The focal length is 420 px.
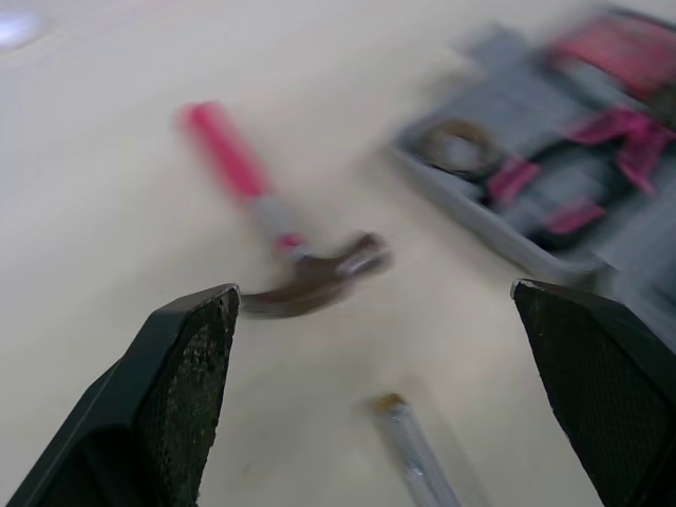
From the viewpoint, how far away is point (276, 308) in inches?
7.23

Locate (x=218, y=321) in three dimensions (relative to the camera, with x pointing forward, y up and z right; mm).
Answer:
(89, -14, -27)

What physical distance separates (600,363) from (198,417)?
71mm

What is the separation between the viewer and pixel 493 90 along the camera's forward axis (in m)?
0.24

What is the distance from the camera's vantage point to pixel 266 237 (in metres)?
0.21

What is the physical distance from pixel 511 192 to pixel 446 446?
0.377ft

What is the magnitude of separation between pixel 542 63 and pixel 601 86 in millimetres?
36

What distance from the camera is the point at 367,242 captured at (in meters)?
0.19

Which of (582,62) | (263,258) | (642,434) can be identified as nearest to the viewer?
(642,434)

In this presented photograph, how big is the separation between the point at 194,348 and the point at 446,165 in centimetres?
16.9

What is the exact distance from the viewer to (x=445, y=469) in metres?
0.15

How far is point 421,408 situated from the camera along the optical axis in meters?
0.16

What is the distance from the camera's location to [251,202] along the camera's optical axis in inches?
8.73

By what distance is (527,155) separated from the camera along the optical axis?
0.668ft

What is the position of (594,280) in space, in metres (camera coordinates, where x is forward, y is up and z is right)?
(0.168, -0.009, 0.103)

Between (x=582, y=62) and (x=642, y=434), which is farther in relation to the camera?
(x=582, y=62)

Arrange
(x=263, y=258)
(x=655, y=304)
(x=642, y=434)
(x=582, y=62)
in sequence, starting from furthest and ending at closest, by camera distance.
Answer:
1. (x=582, y=62)
2. (x=263, y=258)
3. (x=655, y=304)
4. (x=642, y=434)

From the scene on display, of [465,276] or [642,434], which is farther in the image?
[465,276]

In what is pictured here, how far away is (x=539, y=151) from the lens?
0.673 ft

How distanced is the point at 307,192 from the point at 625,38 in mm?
218

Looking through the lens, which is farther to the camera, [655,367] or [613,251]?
[613,251]

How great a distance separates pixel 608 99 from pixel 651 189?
0.07 metres

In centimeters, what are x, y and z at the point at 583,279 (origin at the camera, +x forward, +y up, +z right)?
(16.9, -0.9, 10.0)
